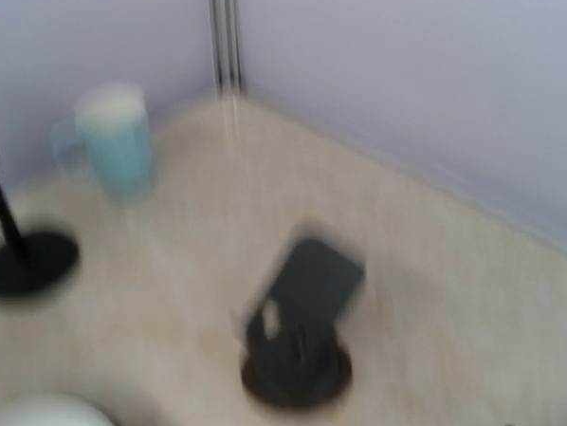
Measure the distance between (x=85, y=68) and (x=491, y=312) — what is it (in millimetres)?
589

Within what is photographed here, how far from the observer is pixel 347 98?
669mm

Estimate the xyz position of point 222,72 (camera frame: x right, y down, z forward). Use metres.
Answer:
(-0.103, -0.238, 0.800)

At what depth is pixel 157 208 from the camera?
544 millimetres

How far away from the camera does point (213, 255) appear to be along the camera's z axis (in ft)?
1.606

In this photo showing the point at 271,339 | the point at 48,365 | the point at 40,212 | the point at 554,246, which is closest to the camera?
the point at 271,339

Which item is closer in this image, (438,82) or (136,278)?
(136,278)

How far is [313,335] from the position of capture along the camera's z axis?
0.329m

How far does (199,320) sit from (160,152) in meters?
0.280

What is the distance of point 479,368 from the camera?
1.279 ft

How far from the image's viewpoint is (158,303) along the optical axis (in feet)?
1.450

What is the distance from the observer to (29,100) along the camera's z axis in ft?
1.928

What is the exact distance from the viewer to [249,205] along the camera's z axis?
54.8 cm

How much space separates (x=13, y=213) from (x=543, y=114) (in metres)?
0.617

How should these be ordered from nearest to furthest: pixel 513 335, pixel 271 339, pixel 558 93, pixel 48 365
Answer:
pixel 271 339 < pixel 48 365 < pixel 513 335 < pixel 558 93

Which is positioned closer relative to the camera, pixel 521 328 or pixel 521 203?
pixel 521 328

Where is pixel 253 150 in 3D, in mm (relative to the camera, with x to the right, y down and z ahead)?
(-39, -82, 629)

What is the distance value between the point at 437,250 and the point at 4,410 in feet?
1.375

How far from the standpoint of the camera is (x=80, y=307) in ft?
1.428

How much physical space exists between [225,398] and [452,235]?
29.8 cm

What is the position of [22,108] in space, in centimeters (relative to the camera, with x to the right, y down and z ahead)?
(-34.6, -13.9, 58.5)

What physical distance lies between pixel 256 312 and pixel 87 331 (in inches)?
6.79

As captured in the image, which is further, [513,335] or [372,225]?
[372,225]
